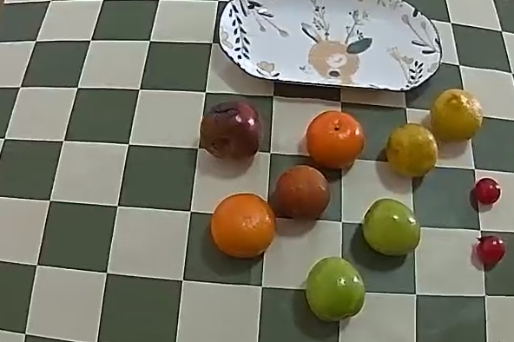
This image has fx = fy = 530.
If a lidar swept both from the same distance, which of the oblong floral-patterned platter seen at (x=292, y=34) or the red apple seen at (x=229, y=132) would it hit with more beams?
the oblong floral-patterned platter
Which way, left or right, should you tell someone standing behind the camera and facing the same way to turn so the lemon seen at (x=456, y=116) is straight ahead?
right
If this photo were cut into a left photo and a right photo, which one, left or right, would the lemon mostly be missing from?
left
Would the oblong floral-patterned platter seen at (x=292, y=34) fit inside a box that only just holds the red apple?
no
